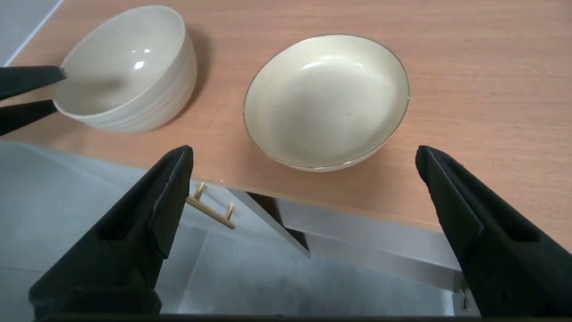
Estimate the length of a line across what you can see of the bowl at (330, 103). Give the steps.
True span ≈ 15.2 cm
Edge pixels: (245, 103), (407, 103)
Span in pixels = 407 − 245 = 162 px
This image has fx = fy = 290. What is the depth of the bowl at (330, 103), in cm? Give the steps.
Distance from the camera = focal length × true span ÷ span in pixels = 290 × 15.2 ÷ 162 = 27.2 cm
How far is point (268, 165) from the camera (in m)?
0.28
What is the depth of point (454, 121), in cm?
25.5
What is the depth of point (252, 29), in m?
0.39
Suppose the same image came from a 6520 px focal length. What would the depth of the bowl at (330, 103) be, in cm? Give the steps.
Distance from the camera = focal length × true span ÷ span in pixels = 6520 × 15.2 ÷ 162 = 611.8 cm
